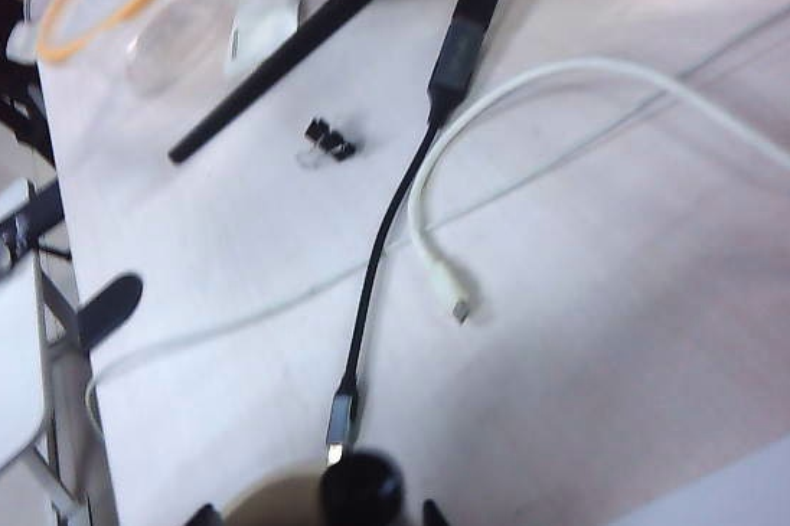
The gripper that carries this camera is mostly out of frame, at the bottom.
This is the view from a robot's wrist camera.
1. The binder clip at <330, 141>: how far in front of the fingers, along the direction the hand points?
roughly 27.5 centimeters
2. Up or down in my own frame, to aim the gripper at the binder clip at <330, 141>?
down
